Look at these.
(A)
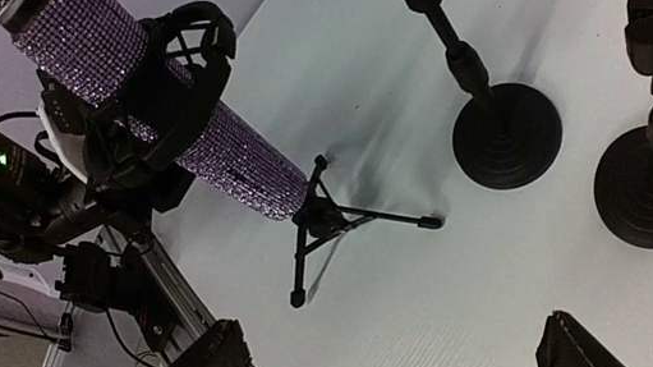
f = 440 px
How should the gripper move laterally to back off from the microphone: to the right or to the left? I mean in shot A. right
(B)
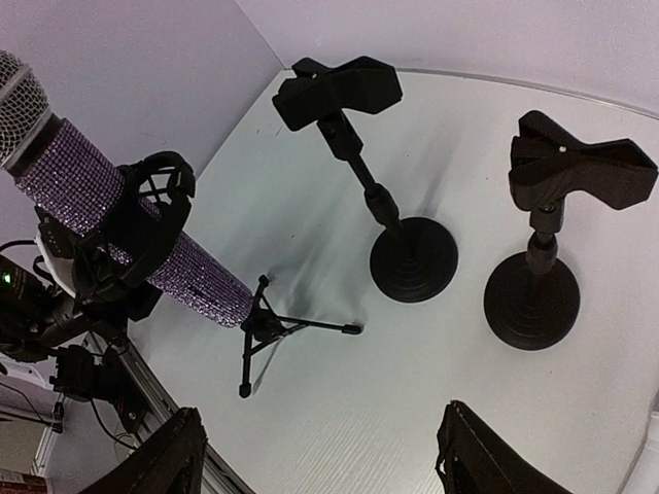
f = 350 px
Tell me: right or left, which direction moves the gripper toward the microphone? left
